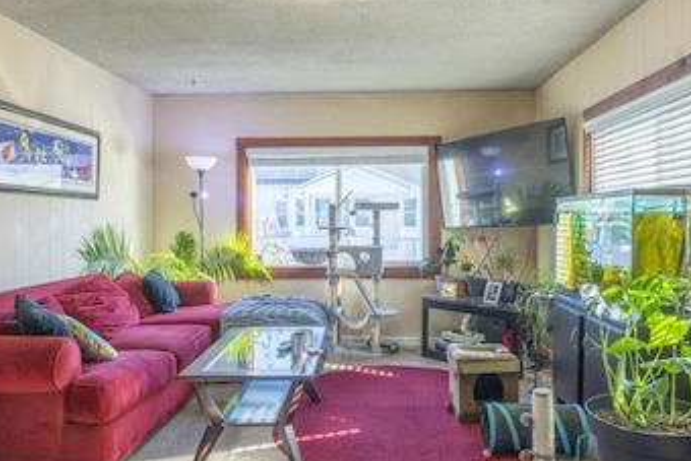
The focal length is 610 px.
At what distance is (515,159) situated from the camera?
16.0 ft

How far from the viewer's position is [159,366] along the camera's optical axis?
3273mm

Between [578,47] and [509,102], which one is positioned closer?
[578,47]

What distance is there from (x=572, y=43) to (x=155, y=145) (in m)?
3.86

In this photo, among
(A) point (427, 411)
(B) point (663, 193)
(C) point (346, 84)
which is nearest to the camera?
(B) point (663, 193)

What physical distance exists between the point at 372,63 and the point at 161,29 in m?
1.62

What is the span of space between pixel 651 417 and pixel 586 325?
0.91m

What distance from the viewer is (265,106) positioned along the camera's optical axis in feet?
19.1

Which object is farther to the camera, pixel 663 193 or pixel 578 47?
pixel 578 47

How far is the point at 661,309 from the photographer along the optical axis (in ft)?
8.35

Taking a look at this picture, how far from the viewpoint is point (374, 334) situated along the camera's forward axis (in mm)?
5275

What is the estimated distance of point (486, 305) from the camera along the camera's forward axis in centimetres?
484

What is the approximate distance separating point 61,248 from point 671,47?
4.00 m

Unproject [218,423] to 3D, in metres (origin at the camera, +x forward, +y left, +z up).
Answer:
(2.86, 0.60, -0.91)

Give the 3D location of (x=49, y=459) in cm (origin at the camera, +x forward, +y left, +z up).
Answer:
(275, 135, -105)

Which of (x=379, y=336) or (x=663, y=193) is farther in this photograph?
(x=379, y=336)

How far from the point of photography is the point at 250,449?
3155 mm

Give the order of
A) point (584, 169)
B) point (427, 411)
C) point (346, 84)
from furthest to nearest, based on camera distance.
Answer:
1. point (346, 84)
2. point (584, 169)
3. point (427, 411)

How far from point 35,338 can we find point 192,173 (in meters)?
3.35

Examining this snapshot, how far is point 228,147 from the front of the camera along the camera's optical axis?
585 cm

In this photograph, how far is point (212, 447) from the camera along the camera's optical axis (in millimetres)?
2966

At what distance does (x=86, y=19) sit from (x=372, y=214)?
9.57ft

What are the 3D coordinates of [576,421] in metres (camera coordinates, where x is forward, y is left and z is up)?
(3.08, -1.17, -0.97)
